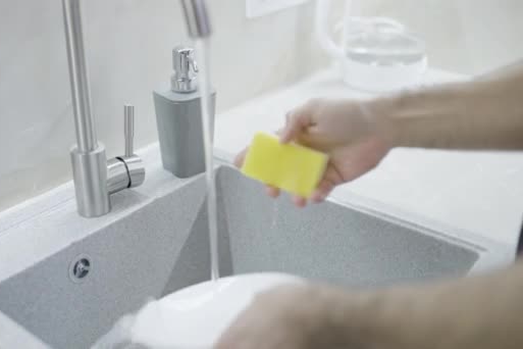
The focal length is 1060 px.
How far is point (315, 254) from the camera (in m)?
1.515
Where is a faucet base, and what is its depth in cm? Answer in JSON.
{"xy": [91, 181], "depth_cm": 141.1}
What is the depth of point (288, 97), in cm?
186.3
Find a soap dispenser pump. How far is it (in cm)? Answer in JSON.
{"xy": [181, 116], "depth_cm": 148.9}
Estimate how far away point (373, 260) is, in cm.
145.9
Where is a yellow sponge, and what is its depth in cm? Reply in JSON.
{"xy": [284, 164], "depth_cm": 132.9}
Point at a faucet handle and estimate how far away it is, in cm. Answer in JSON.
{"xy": [128, 130], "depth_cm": 145.0}
